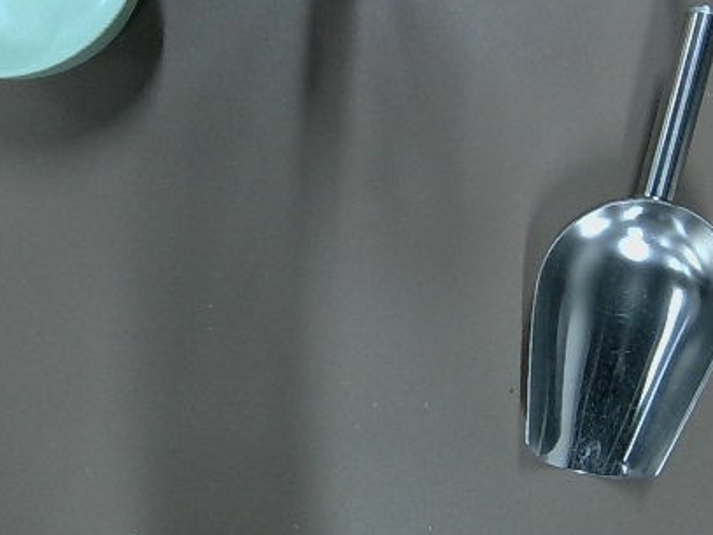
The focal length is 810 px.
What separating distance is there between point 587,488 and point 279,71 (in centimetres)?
27.6

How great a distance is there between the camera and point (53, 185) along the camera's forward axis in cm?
43.9

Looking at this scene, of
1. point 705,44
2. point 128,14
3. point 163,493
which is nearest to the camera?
point 705,44

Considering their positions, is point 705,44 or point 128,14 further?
point 128,14

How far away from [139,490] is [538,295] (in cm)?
23.1

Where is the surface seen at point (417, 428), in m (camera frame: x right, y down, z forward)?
(0.033, 0.085, 0.430)

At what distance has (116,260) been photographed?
1.434ft

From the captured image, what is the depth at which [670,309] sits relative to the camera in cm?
39.5

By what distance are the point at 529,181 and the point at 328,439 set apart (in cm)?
17.4

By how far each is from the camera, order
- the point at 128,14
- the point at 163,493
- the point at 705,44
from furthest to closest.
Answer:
the point at 163,493 > the point at 128,14 > the point at 705,44

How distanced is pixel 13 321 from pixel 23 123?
106mm

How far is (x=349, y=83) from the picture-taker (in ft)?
1.420

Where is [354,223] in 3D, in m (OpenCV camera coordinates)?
(-0.001, -0.023, 0.432)

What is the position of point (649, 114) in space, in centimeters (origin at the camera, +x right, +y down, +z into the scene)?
(15.7, -8.2, 42.6)

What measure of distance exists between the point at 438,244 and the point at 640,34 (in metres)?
0.157

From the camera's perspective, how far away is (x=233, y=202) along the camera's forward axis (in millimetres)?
435

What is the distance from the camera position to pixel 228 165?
0.435 metres

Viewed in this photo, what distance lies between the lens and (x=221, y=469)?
0.434m

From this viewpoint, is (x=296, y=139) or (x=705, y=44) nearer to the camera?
(x=705, y=44)

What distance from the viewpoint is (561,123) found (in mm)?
428

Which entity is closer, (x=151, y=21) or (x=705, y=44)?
(x=705, y=44)

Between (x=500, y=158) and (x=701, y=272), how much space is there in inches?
4.62

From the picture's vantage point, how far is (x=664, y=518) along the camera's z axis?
1.389ft
